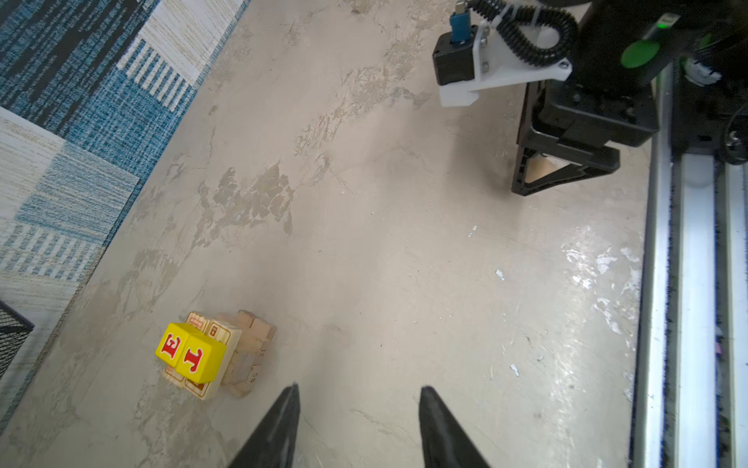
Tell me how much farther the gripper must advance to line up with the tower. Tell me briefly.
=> The tower is 9.9 centimeters ahead.
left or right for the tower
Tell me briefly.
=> My answer: left.
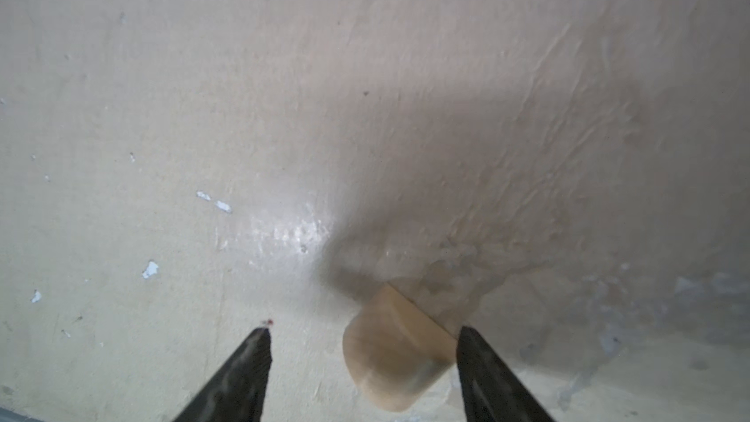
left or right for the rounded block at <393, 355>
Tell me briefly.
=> My answer: right.
